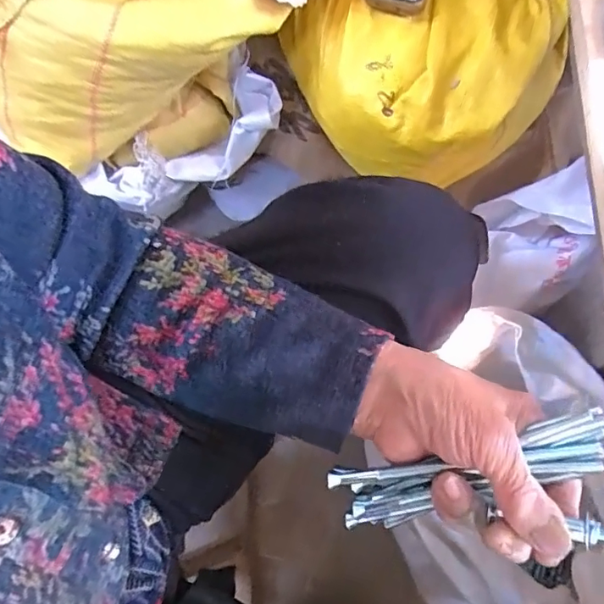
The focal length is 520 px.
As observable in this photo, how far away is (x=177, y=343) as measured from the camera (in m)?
0.321

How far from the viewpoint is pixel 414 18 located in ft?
1.494

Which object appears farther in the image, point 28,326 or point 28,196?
point 28,196

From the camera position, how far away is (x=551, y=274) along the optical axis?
22.10 inches

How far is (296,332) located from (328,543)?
537mm

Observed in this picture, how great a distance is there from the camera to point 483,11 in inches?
18.36

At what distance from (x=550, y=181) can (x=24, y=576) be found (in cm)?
52.8

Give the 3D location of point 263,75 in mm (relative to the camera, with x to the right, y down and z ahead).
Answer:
(-38, -237, 538)

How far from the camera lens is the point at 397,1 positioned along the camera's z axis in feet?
1.448

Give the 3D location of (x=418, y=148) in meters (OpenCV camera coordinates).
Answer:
(0.113, -0.147, 0.473)

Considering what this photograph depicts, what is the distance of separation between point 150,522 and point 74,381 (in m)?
0.135

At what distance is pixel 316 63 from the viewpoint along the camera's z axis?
498 millimetres

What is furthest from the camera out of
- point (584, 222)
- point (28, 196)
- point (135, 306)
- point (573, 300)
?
point (573, 300)

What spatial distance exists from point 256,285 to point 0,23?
32.6 centimetres

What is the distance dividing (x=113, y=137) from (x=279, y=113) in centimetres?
17.1

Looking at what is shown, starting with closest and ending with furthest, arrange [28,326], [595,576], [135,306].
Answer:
[28,326] < [135,306] < [595,576]

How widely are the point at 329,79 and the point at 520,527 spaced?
41.8 centimetres

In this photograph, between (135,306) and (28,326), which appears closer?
(28,326)

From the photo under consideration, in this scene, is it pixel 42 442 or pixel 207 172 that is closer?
pixel 42 442

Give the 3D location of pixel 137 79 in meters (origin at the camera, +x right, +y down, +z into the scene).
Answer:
(-0.141, -0.198, 0.472)

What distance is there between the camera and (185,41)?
431mm

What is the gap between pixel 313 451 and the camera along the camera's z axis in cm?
78.1

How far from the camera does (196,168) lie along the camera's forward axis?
59.0 centimetres
